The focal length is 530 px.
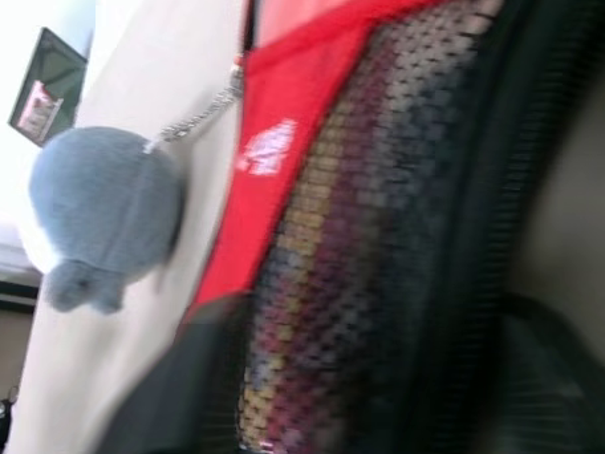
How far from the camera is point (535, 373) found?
0.249 ft

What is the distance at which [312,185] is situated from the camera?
123 millimetres

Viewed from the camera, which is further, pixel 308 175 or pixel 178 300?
pixel 178 300

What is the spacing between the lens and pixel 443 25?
0.095 metres

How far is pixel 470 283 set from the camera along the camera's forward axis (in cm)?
8.6

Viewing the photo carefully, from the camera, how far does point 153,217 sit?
0.239m

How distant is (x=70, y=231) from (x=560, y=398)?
0.203 m

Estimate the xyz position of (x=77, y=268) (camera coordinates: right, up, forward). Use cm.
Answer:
(-9.7, -1.8, 22.3)

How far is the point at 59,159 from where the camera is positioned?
226 mm

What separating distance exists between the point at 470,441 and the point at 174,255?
0.188m

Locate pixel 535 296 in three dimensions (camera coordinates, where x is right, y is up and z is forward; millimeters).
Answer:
(38, -12, 85)

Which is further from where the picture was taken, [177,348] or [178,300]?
[178,300]

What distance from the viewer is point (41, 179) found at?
0.730 feet

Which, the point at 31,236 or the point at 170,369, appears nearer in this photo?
the point at 170,369

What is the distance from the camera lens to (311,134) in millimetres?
128

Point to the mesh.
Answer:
[388,207]

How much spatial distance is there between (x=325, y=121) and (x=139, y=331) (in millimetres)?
191

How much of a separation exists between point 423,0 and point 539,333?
0.215 ft
